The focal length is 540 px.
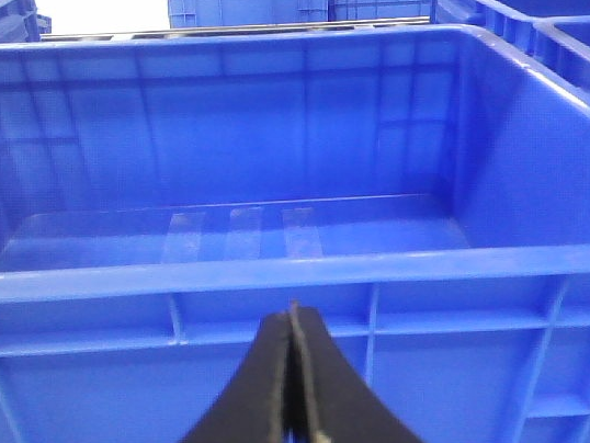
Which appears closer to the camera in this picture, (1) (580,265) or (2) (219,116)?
(1) (580,265)

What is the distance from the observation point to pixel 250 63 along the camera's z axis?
1.451 feet

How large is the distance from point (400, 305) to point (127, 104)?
34.6 centimetres

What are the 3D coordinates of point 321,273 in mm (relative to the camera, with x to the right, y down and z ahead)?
(9, 17, 175)

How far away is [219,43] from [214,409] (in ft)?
1.30

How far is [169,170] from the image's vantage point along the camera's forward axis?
491mm

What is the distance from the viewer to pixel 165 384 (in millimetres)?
204

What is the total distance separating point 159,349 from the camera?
0.637 feet

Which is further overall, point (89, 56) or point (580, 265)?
point (89, 56)

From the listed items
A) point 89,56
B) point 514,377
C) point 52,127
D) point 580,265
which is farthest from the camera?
point 52,127

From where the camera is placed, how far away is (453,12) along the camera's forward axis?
596 millimetres

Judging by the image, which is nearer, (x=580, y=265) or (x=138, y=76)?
(x=580, y=265)

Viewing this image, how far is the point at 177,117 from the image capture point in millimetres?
464

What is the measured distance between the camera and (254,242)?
1.537 feet

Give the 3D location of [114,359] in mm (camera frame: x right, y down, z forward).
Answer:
(-65, 49, 195)

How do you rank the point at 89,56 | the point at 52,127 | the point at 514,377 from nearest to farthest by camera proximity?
the point at 514,377, the point at 89,56, the point at 52,127

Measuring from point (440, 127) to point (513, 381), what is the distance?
1.016 ft

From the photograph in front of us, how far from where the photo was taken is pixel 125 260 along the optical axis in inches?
17.79

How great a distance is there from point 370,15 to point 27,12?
974 millimetres

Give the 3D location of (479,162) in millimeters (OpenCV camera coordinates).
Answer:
(143, -45, 422)

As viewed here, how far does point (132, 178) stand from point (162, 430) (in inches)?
12.45

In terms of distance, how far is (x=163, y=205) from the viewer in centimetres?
51.1

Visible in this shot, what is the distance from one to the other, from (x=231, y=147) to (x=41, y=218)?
0.631 ft
